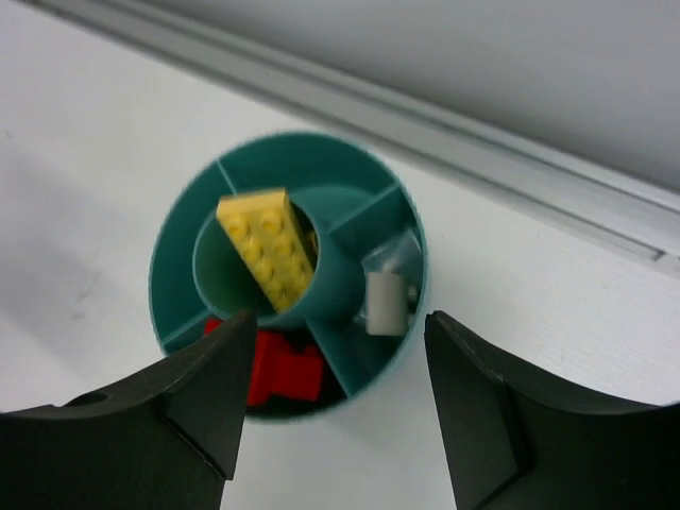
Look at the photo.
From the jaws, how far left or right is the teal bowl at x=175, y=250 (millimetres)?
94 left
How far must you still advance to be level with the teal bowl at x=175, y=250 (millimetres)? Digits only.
79
